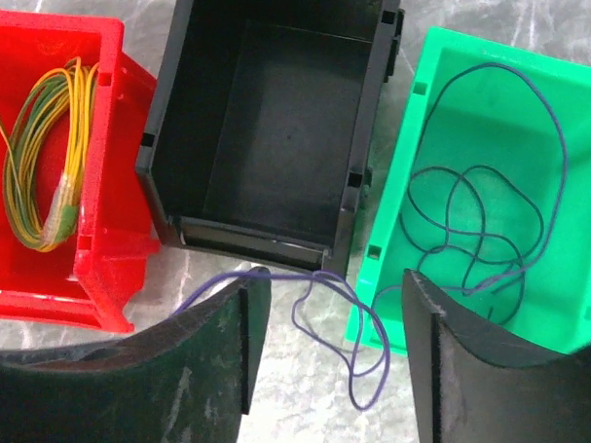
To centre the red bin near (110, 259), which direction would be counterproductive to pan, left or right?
Right.
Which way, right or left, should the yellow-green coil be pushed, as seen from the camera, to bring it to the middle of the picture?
Right.
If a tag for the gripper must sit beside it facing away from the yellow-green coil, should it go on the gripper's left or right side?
Right.
